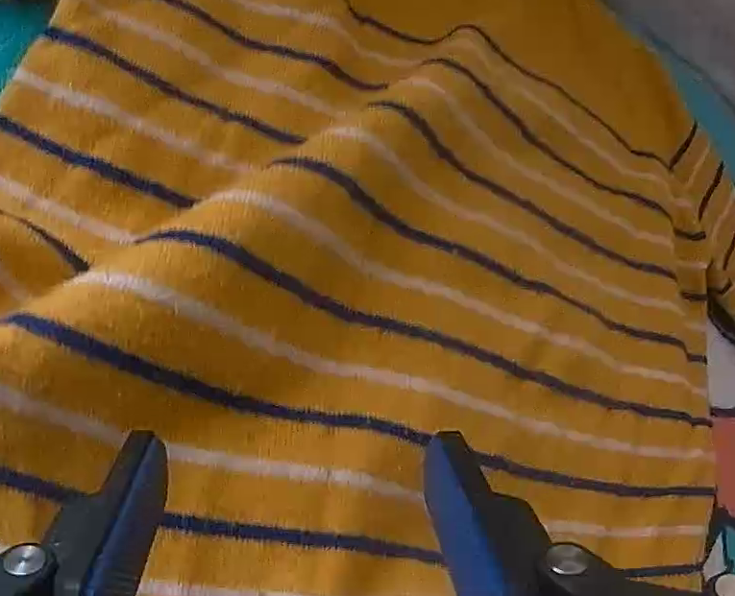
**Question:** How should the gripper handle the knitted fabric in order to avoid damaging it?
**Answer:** It should pinch a raised fold gently and lift slowly so that the knit is not snagged or stretched.

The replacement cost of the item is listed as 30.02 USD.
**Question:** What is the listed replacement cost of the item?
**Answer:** 30.02 USD

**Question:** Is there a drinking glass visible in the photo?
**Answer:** No, there is no drinking glass visible in the photo.

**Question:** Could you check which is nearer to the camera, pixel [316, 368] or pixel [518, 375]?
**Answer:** Pixel [316, 368] is nearer.

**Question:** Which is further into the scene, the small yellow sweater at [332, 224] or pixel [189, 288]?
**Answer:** The small yellow sweater at [332, 224].

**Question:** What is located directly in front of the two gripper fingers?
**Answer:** A striped knitted garment lies directly in front of the gripper fingers.

